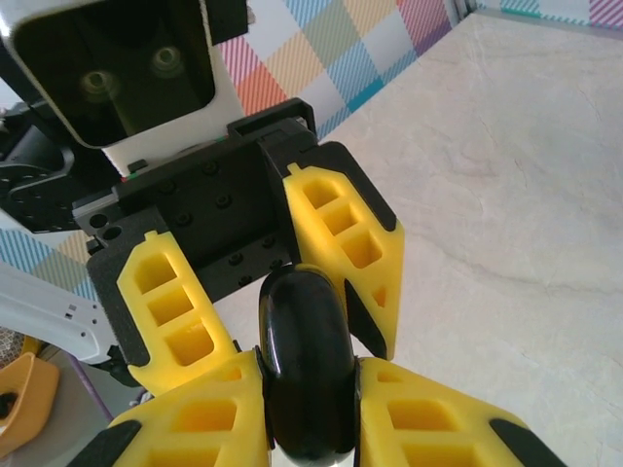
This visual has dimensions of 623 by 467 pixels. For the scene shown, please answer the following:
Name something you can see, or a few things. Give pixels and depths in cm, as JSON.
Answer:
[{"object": "case", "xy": [306, 336], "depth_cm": 7.9}]

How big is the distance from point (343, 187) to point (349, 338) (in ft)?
0.179

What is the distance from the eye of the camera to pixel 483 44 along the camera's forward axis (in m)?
0.632

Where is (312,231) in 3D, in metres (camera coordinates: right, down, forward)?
(0.002, -0.001, 0.117)

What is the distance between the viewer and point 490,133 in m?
0.520

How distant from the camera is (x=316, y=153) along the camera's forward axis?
0.130m

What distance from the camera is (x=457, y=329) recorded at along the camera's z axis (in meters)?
0.400

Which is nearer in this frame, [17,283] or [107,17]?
[107,17]

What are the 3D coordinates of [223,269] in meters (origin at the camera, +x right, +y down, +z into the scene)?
(-0.034, 0.014, 0.155)

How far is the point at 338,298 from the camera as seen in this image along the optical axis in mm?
88

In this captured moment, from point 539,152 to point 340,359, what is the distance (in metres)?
0.491

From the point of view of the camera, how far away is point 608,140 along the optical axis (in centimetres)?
42.4

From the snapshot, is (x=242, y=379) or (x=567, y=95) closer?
(x=242, y=379)

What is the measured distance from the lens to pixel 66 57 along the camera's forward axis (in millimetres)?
82

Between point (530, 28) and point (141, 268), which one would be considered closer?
point (141, 268)

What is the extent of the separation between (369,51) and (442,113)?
234mm

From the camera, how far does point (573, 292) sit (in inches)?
14.19

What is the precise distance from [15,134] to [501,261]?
0.434 meters
